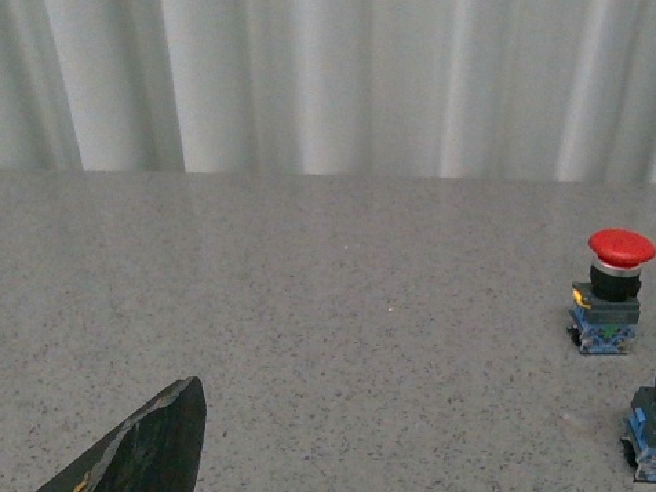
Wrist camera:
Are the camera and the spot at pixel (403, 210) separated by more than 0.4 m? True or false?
true
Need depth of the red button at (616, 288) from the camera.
Looks like 0.322 m.
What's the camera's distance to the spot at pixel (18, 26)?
0.680 m.
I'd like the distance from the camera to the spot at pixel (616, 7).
Depth: 0.550 m.
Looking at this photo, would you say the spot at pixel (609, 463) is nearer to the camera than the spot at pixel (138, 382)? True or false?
true
